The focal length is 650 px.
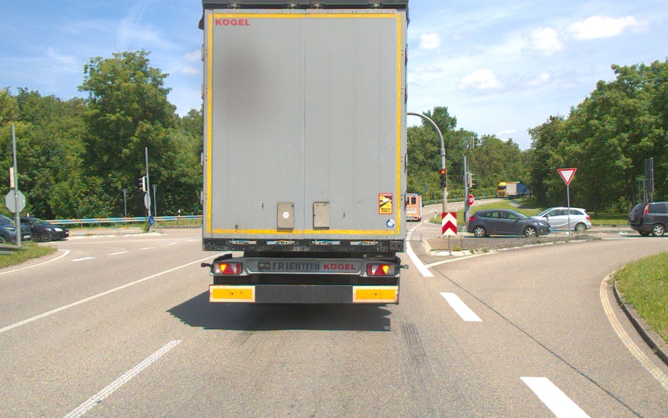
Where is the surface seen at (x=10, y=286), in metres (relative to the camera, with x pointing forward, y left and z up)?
(13.52, 6.64, -1.51)

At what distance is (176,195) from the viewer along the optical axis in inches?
2379

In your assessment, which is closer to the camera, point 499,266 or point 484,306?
point 484,306

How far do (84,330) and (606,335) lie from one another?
658 cm

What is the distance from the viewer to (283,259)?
10216 millimetres

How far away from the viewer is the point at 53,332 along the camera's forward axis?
839cm

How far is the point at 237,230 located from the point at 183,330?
4.62 ft

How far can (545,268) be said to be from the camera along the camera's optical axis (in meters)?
16.8

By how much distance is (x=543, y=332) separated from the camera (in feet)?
26.3

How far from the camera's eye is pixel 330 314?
8.58 metres

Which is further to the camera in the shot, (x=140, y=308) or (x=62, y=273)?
(x=62, y=273)

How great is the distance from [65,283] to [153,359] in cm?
746

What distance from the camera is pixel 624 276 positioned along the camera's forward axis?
11.9 meters

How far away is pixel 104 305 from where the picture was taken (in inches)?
415

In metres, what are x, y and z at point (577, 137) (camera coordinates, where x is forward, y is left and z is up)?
(64.23, -24.38, 6.83)

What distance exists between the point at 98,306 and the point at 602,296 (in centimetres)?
859

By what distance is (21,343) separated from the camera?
758 cm

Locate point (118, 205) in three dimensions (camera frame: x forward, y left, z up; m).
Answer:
(57.18, 18.79, 0.33)

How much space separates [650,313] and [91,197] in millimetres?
53819

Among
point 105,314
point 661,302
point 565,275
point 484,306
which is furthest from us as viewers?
point 565,275

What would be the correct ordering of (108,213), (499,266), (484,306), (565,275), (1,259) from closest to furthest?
(484,306) → (565,275) → (499,266) → (1,259) → (108,213)

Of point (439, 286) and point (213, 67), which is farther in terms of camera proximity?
point (439, 286)

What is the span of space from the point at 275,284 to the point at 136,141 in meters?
49.2
